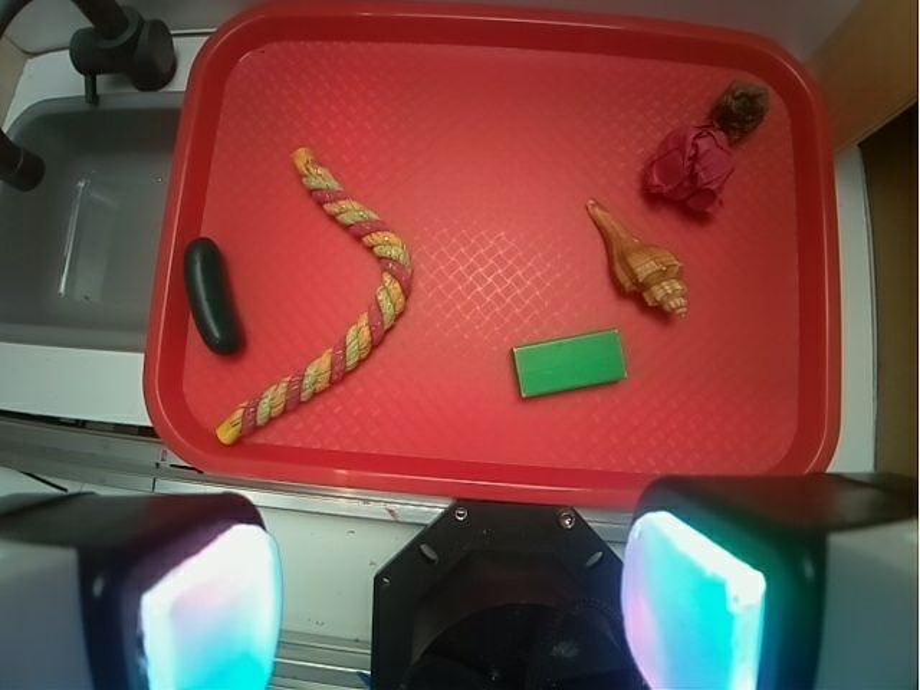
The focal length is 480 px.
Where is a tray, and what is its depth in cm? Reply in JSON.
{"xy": [473, 128], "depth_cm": 29.4}
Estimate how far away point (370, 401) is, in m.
0.279
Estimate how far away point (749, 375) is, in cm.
27.9
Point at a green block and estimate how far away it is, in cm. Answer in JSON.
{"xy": [568, 362], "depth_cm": 26.8}
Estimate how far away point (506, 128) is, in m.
0.294
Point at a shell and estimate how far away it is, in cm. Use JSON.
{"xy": [643, 265], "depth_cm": 26.0}
